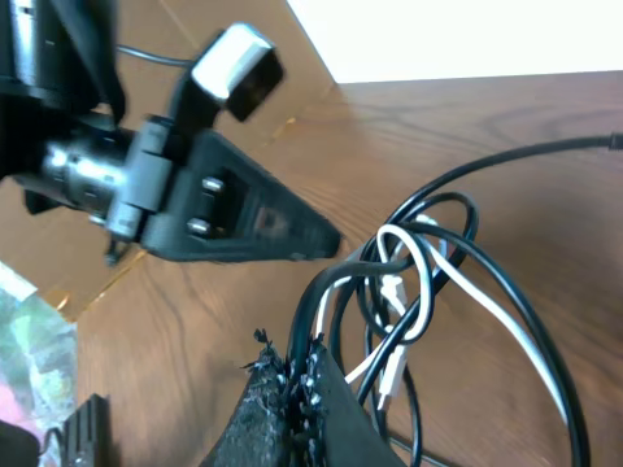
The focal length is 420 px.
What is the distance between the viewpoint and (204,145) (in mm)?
196

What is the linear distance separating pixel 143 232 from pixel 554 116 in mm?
478

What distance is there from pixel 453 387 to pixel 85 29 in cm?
34.4

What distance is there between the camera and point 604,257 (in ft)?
1.117

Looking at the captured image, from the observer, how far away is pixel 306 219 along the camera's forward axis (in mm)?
212

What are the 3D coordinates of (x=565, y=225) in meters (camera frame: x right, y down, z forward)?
(0.220, -0.007, 0.381)

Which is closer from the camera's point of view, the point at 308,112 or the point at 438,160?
the point at 438,160

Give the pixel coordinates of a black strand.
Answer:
(304,313)

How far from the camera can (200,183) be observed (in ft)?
0.638

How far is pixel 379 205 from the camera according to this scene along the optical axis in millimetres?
555

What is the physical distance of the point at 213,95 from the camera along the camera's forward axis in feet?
0.718

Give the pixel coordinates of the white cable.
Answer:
(427,279)

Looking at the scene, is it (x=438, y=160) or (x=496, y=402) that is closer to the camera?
(x=496, y=402)

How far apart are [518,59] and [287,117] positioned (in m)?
0.509

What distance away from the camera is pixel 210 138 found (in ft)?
0.651

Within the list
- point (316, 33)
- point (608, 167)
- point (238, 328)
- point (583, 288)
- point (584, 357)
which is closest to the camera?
point (584, 357)

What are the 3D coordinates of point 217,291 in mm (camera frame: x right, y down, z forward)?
(-143, 87, 629)

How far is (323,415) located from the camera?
67 millimetres

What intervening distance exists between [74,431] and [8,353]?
18.09 inches
